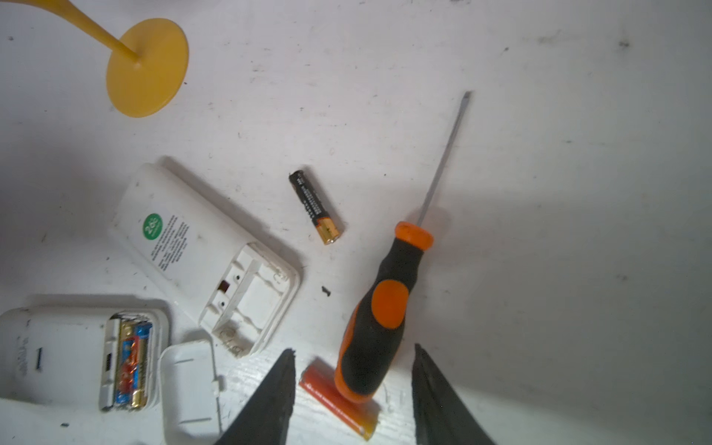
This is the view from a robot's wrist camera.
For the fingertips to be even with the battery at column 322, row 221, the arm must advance 6 cm.
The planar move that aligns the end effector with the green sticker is 12 cm left and 2 cm up.
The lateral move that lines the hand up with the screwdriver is 1 cm right.
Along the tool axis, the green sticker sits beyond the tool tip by 7 cm.
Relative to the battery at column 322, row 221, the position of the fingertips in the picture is lower.
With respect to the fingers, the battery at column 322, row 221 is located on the left.
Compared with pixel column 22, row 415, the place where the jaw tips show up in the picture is higher.
